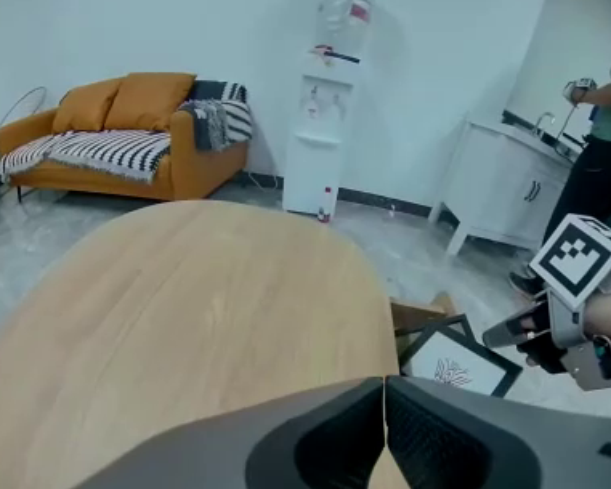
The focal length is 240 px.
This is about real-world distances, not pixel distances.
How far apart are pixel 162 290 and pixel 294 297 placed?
0.164m

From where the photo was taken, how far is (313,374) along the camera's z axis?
0.221 metres

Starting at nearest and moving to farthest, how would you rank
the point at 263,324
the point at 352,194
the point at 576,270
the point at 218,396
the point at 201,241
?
the point at 576,270 < the point at 218,396 < the point at 263,324 < the point at 201,241 < the point at 352,194

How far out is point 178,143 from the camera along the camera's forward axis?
959 mm

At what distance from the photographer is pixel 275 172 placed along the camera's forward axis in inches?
65.59

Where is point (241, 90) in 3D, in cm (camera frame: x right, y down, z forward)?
(-42.4, -90.8, 138.5)

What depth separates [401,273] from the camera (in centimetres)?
108.8

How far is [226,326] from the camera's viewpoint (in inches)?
10.38

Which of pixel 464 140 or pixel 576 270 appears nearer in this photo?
pixel 576 270

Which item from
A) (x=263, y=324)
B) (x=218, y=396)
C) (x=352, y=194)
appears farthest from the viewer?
(x=352, y=194)

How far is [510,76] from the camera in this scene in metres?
1.021

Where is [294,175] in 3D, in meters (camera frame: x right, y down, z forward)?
(-0.067, -0.366, 1.313)

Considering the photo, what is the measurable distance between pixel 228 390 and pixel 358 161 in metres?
1.543

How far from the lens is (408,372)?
0.287 metres

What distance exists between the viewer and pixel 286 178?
1.336 m

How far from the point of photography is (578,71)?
0.870 metres

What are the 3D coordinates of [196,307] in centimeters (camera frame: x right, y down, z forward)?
(-12.9, 6.9, 28.1)

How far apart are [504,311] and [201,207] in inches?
50.96

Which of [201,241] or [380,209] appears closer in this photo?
[201,241]

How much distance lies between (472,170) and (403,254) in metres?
0.660

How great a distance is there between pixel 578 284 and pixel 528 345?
0.358 ft

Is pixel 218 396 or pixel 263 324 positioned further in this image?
pixel 263 324

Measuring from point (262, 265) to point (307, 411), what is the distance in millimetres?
287
